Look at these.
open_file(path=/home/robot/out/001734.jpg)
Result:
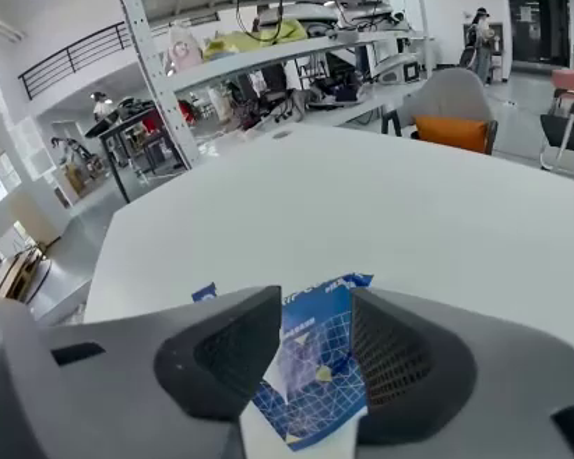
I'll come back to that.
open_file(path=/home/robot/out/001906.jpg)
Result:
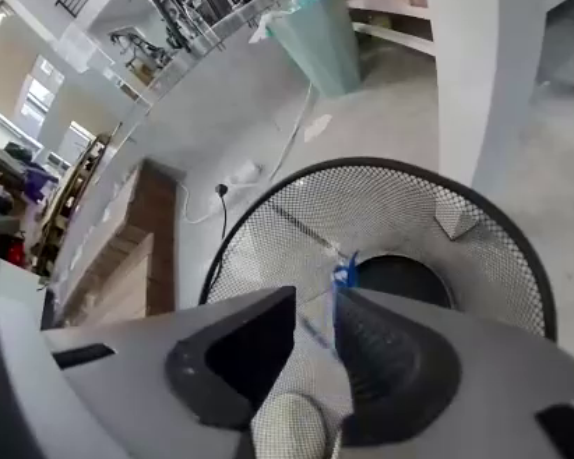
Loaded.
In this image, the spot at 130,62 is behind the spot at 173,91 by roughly 253.7 cm.
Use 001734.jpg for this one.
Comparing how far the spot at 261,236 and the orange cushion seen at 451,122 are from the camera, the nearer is the spot at 261,236.
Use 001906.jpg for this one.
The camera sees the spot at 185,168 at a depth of 88.3 cm.
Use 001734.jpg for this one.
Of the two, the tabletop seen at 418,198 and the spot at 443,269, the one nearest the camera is the spot at 443,269.
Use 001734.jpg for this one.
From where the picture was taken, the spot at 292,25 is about 61.0 cm away.
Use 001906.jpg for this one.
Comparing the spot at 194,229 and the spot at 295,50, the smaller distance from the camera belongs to the spot at 295,50.
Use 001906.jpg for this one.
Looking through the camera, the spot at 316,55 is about 41.6 cm away.
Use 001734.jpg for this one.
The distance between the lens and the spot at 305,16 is 68.1 cm.
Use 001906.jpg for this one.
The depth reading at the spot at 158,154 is 79.4 cm.
